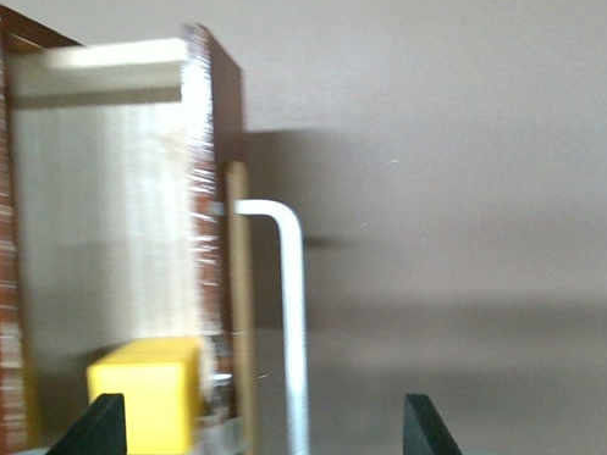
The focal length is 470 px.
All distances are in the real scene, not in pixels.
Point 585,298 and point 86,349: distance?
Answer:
35.7 cm
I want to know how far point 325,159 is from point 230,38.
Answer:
13.0 cm
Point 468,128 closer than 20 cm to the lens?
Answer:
nope
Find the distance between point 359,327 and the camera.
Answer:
39.7 cm
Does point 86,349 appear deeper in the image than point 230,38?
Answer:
nope
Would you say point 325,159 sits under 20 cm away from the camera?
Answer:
nope
